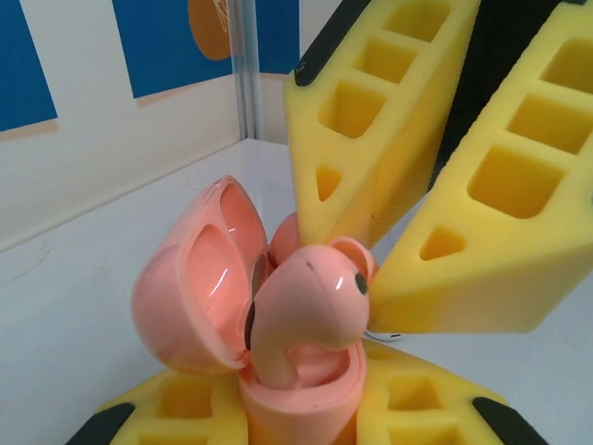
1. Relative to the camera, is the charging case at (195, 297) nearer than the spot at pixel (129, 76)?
Yes
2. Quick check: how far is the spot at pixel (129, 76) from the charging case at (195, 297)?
63.6 cm
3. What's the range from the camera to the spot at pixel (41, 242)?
47.7 cm
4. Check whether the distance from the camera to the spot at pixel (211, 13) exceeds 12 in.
Yes
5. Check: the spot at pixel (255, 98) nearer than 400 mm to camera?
No
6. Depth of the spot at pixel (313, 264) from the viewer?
5.1 cm
